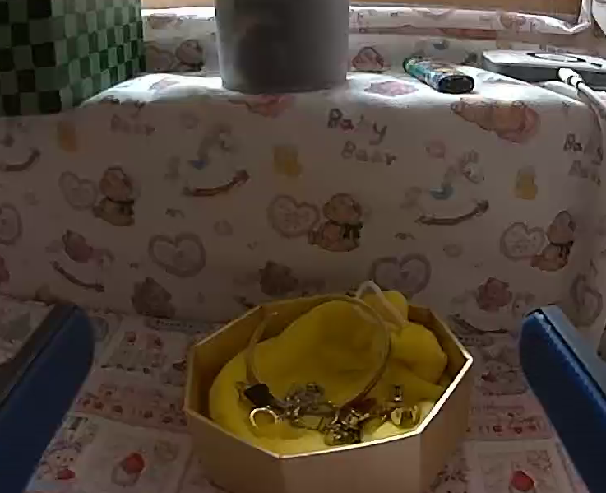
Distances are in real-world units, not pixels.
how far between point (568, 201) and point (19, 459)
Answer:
Just about 28.4 cm.
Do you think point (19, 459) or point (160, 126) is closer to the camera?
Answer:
That would be point (19, 459).
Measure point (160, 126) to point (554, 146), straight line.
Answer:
They're about 21.8 cm apart.
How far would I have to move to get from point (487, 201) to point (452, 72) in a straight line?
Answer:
Looks like 7.5 cm.
